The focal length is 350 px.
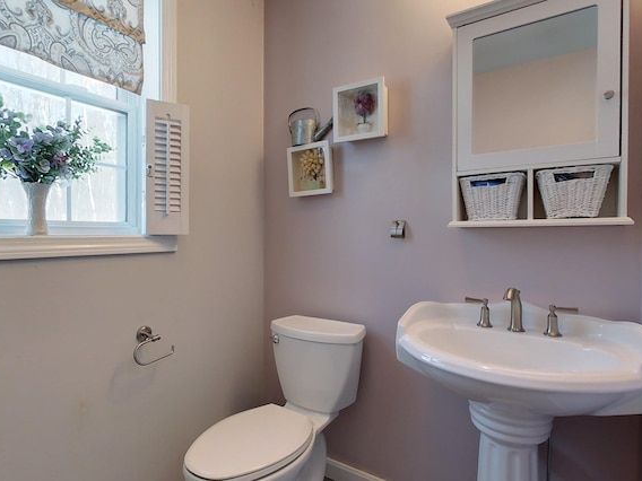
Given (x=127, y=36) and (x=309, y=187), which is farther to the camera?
(x=309, y=187)

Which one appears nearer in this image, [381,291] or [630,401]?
[630,401]

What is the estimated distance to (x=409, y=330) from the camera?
3.72ft

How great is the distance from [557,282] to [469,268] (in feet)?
0.93

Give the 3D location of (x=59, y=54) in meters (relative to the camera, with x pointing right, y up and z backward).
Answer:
(-0.79, 0.56, -1.07)

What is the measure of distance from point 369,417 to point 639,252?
119cm

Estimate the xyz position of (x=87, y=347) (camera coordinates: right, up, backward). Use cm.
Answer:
(-77, -35, -116)

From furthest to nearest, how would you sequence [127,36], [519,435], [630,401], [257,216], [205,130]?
1. [257,216]
2. [205,130]
3. [127,36]
4. [519,435]
5. [630,401]

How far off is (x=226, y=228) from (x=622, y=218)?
147 cm

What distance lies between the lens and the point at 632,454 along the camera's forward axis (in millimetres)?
1055

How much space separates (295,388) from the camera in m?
1.49

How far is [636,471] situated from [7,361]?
75.3 inches

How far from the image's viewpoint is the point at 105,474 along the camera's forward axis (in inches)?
47.4

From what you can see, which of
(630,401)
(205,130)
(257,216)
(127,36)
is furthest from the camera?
(257,216)

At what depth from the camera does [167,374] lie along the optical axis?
4.60 ft

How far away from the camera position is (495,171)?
3.78 ft

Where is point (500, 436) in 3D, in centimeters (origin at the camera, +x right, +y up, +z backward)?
(52, -57, -99)

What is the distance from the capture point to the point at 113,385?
1231mm

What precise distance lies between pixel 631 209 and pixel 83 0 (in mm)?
1837

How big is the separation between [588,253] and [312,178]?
111 cm

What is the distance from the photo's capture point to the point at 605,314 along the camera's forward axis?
42.5 inches

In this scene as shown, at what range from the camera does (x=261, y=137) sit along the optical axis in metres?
1.83
